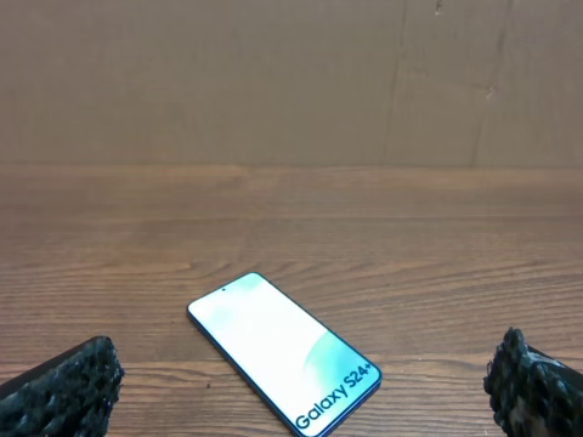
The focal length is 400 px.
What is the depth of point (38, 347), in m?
0.299
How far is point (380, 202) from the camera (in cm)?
51.5
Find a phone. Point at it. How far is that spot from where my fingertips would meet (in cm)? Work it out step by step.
Where the fingertips would meet: at (308, 359), depth: about 9.5 cm
Phone: at (306, 372), depth: about 27.7 cm
Ahead = object depth - fingertip depth = 27.7 - 9.5 = 18.2 cm
Right of the fingertips: about -0.3 cm
Down from the fingertips: about 7.3 cm
Total distance = sqrt(ahead^2 + right^2 + down^2) = sqrt(18.2^2 + (-0.3)^2 + 7.3^2) = 19.6 cm
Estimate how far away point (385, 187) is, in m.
0.550
